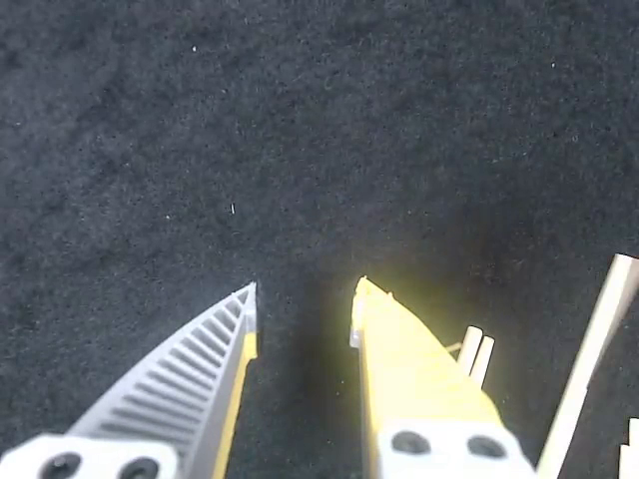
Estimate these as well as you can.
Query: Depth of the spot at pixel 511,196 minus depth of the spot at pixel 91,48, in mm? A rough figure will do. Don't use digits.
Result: Twenty-seven millimetres
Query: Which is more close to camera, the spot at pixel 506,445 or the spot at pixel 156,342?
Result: The spot at pixel 506,445
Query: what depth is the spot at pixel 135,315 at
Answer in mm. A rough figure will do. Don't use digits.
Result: One hundred fifty-seven millimetres
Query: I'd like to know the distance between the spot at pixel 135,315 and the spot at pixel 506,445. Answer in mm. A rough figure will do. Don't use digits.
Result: One hundred twenty-four millimetres
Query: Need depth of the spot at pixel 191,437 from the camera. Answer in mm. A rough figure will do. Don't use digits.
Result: Seventy-seven millimetres
